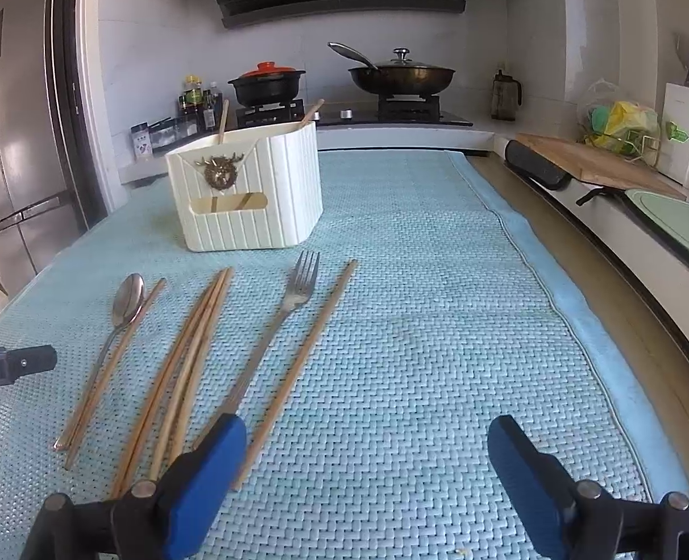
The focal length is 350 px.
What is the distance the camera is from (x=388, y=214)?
17.12 inches

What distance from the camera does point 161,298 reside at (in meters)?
0.321

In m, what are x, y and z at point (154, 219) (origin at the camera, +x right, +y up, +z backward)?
(-0.332, 0.114, -0.543)

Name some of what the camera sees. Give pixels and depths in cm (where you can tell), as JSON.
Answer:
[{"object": "holder", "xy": [247, 194], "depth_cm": 35.2}, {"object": "pan", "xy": [400, 77], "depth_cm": 84.2}, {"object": "red-lidded pot", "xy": [266, 86], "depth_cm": 93.2}, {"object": "fridge", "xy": [13, 142]}, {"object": "fork", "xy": [281, 324], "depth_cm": 26.6}, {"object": "cutting board", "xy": [588, 160], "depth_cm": 42.6}]

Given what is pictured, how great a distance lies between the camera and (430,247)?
0.364m

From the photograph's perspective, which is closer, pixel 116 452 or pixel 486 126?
pixel 116 452

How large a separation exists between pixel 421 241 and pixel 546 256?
0.461ft

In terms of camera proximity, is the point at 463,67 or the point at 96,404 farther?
the point at 463,67

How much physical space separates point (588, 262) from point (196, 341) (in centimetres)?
40.2

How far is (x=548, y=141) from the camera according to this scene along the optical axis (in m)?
0.548

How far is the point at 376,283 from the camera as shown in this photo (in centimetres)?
30.7

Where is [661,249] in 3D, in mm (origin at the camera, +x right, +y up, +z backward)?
(282, 38, -216)

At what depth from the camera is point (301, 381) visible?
0.710 feet

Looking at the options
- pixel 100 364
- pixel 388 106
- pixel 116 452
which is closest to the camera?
pixel 116 452

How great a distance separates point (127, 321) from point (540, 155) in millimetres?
615

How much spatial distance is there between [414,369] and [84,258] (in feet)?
1.737

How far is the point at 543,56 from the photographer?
765mm

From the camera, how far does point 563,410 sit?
17.2 cm
